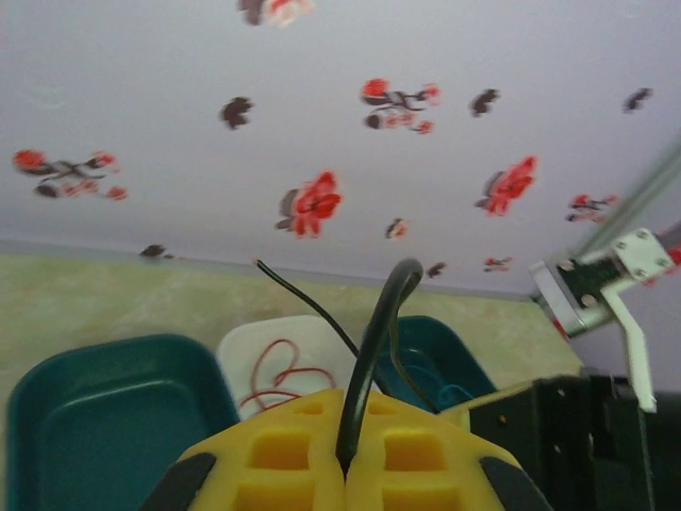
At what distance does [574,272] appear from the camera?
0.20 m

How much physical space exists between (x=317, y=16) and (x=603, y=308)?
0.41 metres

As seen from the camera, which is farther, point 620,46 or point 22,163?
point 620,46

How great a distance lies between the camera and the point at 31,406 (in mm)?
339

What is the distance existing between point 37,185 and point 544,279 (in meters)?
0.54

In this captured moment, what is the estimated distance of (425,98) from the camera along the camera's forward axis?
54.6 centimetres

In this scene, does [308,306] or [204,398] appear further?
[308,306]

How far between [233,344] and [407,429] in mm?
406

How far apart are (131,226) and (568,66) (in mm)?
632

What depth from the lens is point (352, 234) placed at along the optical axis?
0.67 m

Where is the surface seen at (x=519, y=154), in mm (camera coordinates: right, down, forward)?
(281, -157, 652)

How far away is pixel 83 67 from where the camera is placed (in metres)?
0.42

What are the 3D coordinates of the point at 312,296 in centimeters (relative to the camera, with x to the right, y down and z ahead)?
(-4.3, 6.3, 63.5)

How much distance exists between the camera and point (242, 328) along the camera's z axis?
455 millimetres

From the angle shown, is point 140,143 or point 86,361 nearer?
point 86,361

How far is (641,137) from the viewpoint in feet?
2.28

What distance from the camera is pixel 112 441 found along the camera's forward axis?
1.237ft
